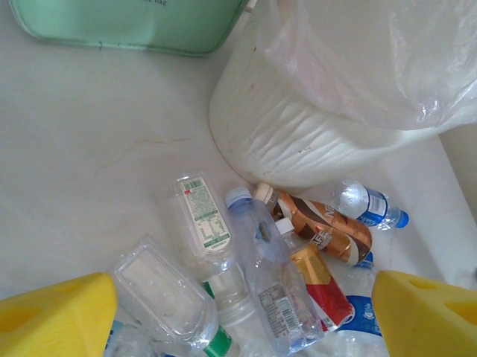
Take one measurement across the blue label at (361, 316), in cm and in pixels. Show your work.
True size ≈ 3.9 cm
Edges: (360, 330), (365, 297)
Apparent size = √((365 − 360)² + (330 − 297)²) = 33 px
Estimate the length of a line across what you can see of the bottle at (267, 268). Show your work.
True size ≈ 5.2 cm
Edges: (245, 278), (289, 260)
Apparent size = √((289 − 245)² + (278 − 260)²) = 48 px
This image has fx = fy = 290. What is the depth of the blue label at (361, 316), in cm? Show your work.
Depth = focal length × true size ÷ apparent size = 290 × 3.9 ÷ 33 = 34.3 cm
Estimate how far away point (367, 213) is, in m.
0.416
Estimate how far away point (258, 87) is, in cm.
29.3
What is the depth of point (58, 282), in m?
0.276
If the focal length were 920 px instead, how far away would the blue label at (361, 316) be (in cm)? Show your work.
Depth = focal length × true size ÷ apparent size = 920 × 3.9 ÷ 33 = 108.7 cm
